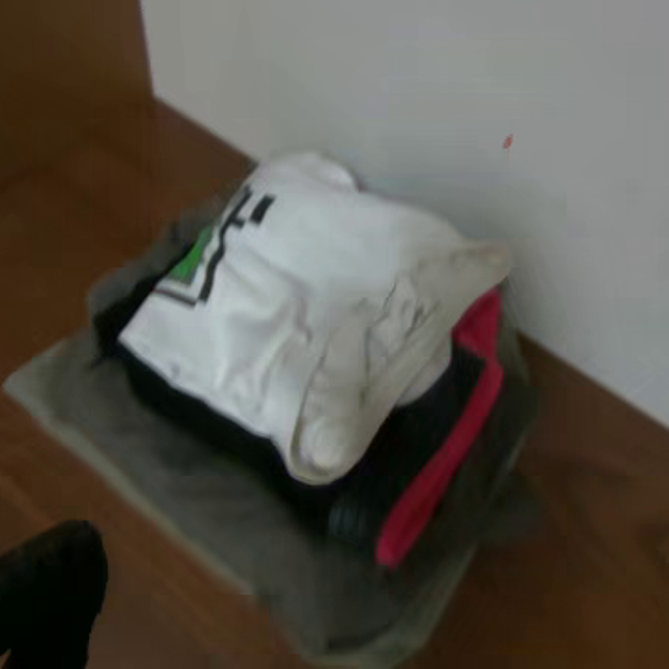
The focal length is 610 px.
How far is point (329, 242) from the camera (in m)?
0.408
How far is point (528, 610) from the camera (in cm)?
43.1
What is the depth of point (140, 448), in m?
0.375
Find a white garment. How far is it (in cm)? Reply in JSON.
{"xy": [296, 324], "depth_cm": 38.1}
